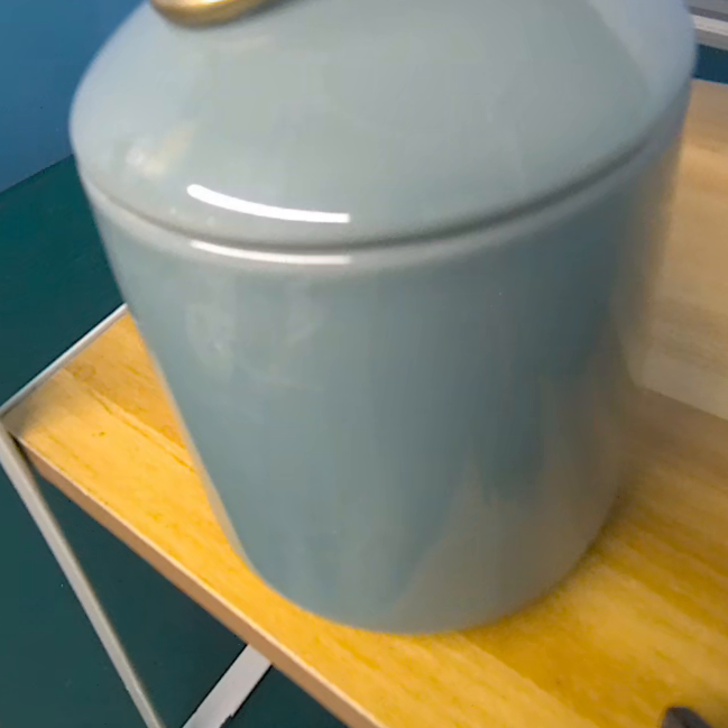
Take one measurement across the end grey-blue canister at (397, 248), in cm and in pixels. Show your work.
True size ≈ 6.9 cm
Edges: (88, 196), (646, 290)
Size in pixels = √((646 − 88)² + (290 − 196)²) = 566 px
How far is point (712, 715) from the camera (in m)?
0.106
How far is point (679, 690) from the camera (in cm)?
10.9
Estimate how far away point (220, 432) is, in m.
0.101
